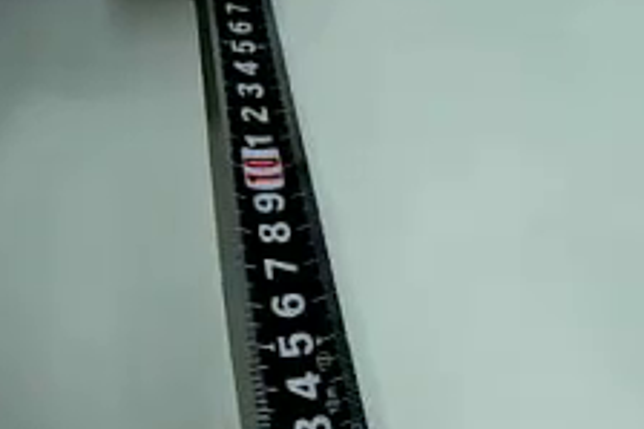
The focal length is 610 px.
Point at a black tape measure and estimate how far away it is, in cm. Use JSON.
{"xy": [300, 398], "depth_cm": 12.5}
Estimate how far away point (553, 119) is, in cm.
17.0
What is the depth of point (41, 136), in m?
0.17
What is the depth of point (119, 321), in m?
0.14
